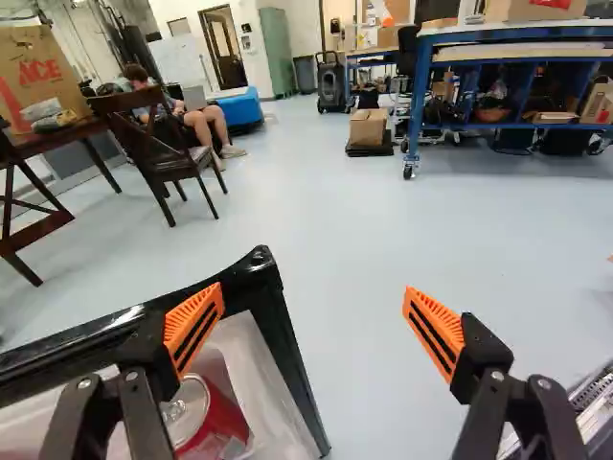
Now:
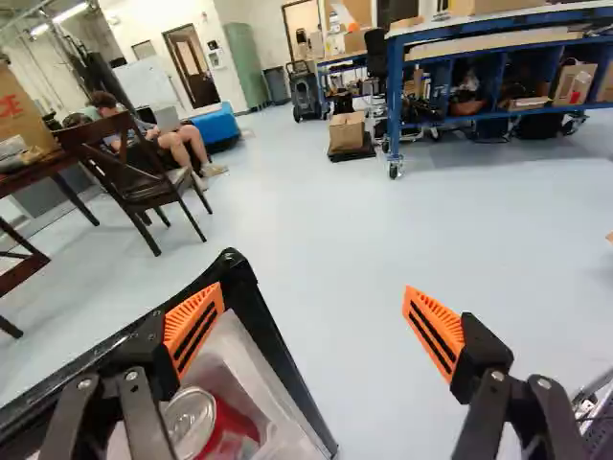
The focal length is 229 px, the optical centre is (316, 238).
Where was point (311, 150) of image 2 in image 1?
[331, 143]
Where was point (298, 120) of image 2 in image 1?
[321, 111]
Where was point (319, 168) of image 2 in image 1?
[336, 161]
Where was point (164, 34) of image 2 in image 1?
[200, 12]
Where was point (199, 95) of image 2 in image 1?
[228, 77]
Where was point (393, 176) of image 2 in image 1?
[407, 177]
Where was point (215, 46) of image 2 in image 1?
[249, 29]
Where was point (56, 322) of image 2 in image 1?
[74, 275]
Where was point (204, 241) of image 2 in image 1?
[216, 219]
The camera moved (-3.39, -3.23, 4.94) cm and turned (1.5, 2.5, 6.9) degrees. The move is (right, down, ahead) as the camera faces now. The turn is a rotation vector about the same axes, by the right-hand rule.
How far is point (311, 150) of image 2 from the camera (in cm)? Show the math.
Same point in image 1: (331, 143)
Lens distortion: small
Without the rotation = (331, 143) rotated by (-1.5, -2.5, -6.9) degrees = (310, 150)
Parallax in x = 310 - 311 = -1 px, too small to triangulate
Depth by eye ≈ 299.8 cm
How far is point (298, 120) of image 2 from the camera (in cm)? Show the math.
Same point in image 1: (321, 111)
Lens distortion: small
Without the rotation = (321, 111) rotated by (-1.5, -2.5, -6.9) degrees = (296, 119)
Parallax in x = 296 - 298 = -2 px, too small to triangulate
Depth by eye ≈ 443.8 cm
